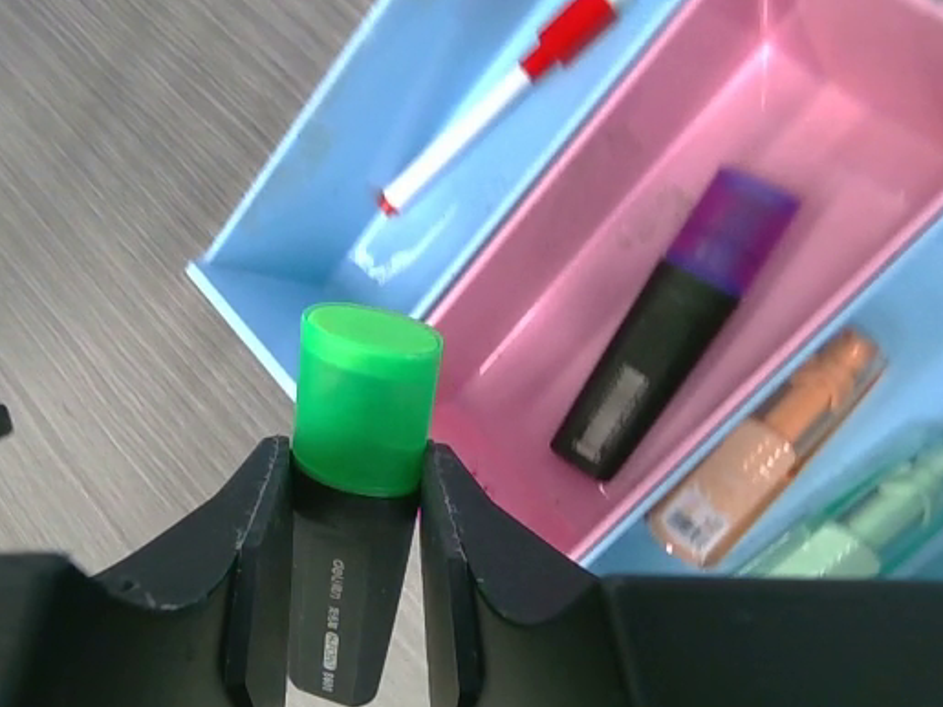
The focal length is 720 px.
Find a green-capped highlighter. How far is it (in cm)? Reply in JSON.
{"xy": [368, 385], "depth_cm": 11.9}
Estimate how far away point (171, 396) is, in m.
0.341
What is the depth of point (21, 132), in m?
0.385
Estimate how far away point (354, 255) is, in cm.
29.0
